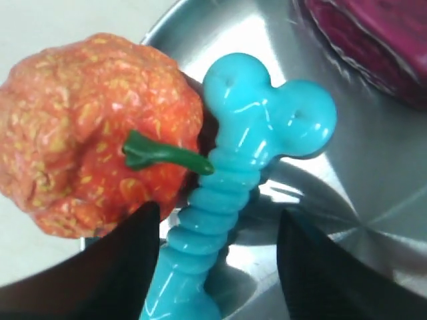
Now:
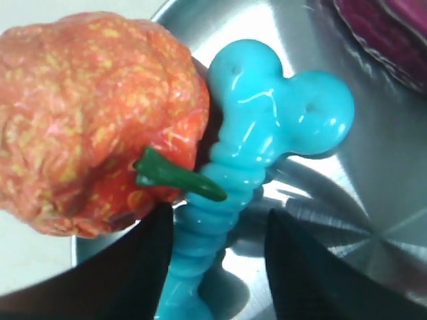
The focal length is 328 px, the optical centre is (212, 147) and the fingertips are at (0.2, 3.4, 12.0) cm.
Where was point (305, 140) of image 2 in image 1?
[295, 142]
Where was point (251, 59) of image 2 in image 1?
[242, 71]
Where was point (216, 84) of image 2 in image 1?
[211, 96]
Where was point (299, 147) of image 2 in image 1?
[289, 149]
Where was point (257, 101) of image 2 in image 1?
[250, 110]
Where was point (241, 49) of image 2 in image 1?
[232, 62]
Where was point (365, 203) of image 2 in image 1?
[351, 196]
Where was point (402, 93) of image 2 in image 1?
[378, 96]
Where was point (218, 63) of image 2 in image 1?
[211, 76]
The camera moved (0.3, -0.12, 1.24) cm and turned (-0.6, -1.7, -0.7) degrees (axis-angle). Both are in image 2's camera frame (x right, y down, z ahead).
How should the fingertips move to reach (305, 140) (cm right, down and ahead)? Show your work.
Same point in image 1: (295, 142)
Lens distortion: small
Corrected for the turn = (295, 142) rotated by (0.6, 1.7, 0.7) degrees = (306, 140)
Parallax in x = 306 − 305 = 1 px, too small to triangulate
Depth ≈ 11.2 cm
Right of the camera = (x − centre x) × depth / focal length = (305 − 212) × 11.2 / 328 = 3.2 cm
Down from the camera = (y − centre y) × depth / focal length = (140 − 147) × 11.2 / 328 = -0.2 cm
Offset = (right, down, depth) − fingertips = (3.2, -0.2, 11.2) − (0.2, 3.4, 12.0) = (3.0, -3.6, -0.8) cm
Between the fingers? no
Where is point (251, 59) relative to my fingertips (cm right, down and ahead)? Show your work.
Same point in image 1: (242, 71)
Lens distortion: small
Corrected for the turn = (242, 71) rotated by (0.6, 1.7, 0.7) degrees = (253, 68)
Parallax in y = 68 − 59 = 9 px, too small to triangulate
Depth ≈ 11.4 cm
Right of the camera = (x − centre x) × depth / focal length = (251 − 212) × 11.4 / 328 = 1.4 cm
Down from the camera = (y − centre y) × depth / focal length = (59 − 147) × 11.4 / 328 = -3.1 cm
Offset = (right, down, depth) − fingertips = (1.4, -3.1, 11.4) − (0.2, 3.4, 12.0) = (1.2, -6.5, -0.6) cm
Between the fingers? no
